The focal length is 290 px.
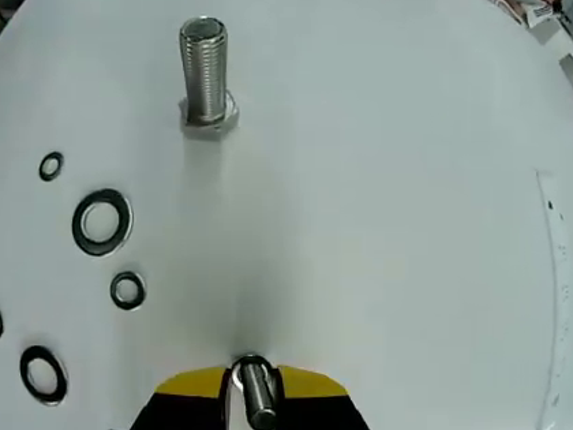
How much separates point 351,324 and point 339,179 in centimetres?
7.6

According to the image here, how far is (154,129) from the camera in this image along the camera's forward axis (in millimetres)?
143

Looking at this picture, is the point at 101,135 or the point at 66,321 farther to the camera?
the point at 101,135

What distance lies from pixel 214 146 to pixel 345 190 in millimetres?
73

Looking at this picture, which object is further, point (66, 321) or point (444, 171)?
point (444, 171)

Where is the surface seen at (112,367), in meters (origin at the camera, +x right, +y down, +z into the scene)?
(-0.081, 0.073, 0.106)

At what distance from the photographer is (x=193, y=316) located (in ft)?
0.399

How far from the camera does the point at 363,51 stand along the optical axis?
19.4cm

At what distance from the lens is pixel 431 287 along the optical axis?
151 mm

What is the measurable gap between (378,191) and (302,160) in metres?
0.047

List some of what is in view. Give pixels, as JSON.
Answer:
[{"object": "small bolt", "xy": [255, 393]}]

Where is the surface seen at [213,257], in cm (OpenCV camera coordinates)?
(-3.4, 2.0, 13.1)

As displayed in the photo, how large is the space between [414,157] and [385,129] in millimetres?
26

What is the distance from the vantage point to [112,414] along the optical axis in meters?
0.098

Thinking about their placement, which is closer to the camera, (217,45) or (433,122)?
(217,45)

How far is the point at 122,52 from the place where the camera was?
0.508 feet

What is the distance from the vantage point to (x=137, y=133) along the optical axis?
140mm

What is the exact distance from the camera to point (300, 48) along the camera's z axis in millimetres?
181
